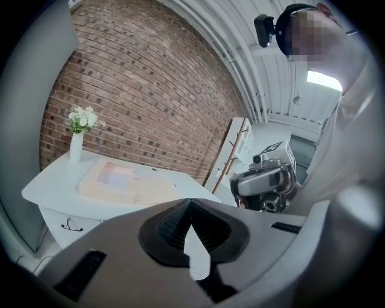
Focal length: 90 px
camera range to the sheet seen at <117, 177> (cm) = 46.0
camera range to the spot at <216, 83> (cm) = 111.7
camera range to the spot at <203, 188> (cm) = 92.5
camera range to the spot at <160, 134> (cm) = 88.5
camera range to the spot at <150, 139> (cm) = 83.3
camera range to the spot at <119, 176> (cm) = 47.7
